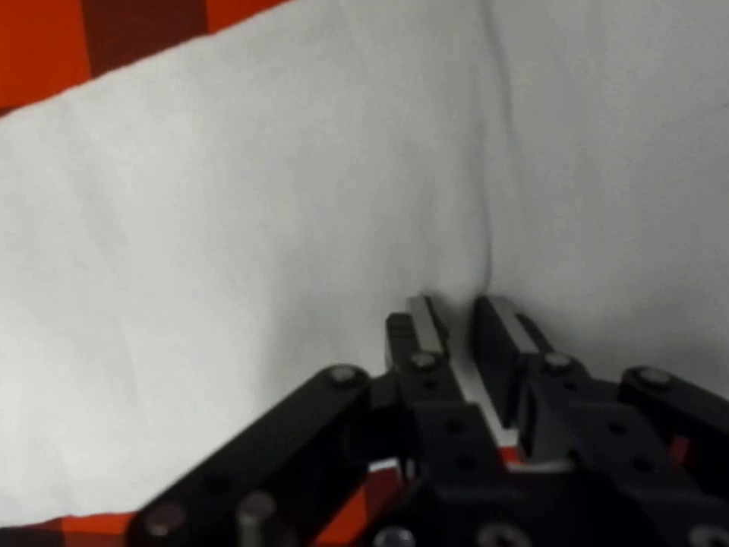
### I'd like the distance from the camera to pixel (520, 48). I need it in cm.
15.6

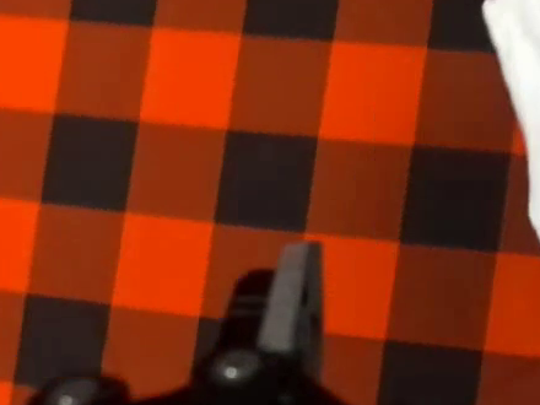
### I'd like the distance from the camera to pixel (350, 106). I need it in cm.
38.4

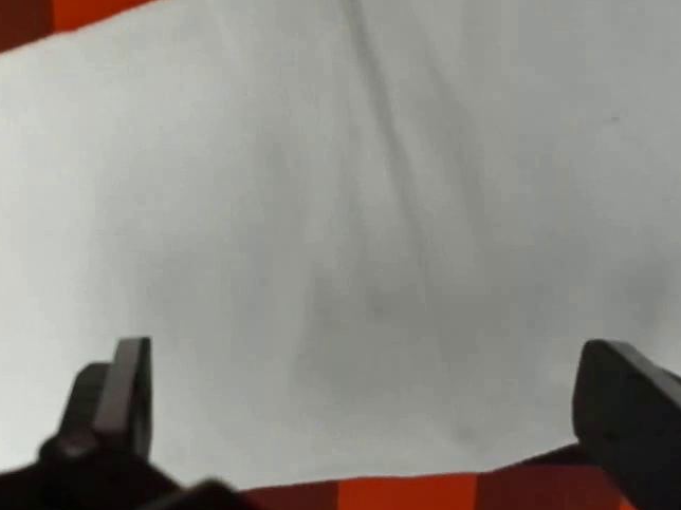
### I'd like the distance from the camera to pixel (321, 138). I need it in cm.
21.9

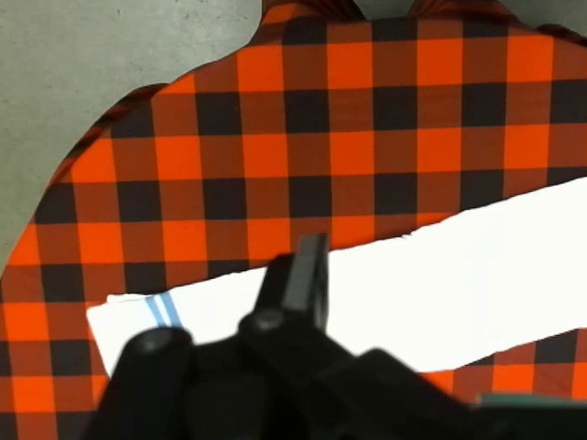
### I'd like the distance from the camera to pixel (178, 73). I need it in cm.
142.3

